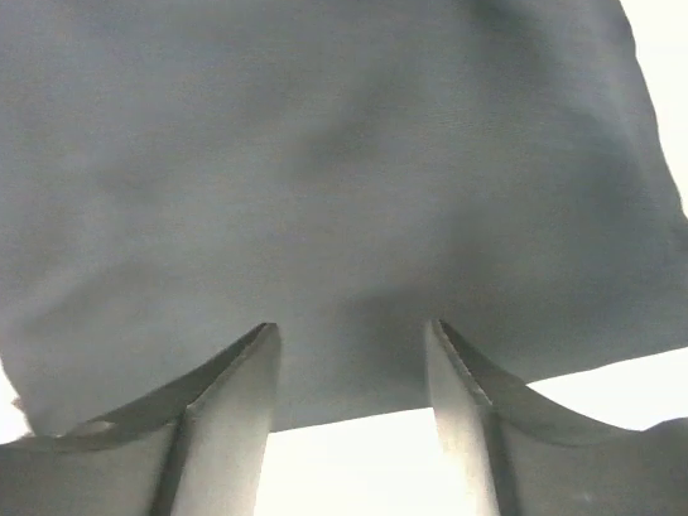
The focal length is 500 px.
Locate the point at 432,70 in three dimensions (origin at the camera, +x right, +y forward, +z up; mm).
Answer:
(32, 178, 67)

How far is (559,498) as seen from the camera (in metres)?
0.051

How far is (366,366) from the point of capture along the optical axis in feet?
0.754

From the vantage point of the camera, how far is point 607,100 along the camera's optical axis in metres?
0.160

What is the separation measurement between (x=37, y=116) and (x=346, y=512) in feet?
1.005

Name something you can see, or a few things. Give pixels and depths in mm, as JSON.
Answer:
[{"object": "cloth", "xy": [331, 163], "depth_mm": 211}]

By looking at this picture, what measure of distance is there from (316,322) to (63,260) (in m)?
0.211

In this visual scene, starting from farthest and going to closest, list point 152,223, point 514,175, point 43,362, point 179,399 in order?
1. point 43,362
2. point 152,223
3. point 514,175
4. point 179,399

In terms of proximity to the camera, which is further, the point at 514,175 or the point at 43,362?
the point at 43,362

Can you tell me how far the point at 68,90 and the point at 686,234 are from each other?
0.315 meters

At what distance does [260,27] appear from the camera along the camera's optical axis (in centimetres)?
20.8

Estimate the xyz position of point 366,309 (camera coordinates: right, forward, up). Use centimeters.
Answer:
(1.0, 22.2, -2.3)

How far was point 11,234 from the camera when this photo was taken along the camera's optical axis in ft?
1.221

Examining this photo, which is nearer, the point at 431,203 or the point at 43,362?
the point at 431,203

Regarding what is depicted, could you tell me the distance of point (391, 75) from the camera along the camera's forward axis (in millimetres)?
186

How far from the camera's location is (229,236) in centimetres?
25.4

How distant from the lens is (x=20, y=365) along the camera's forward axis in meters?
0.417

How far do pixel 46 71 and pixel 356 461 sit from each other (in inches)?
11.25
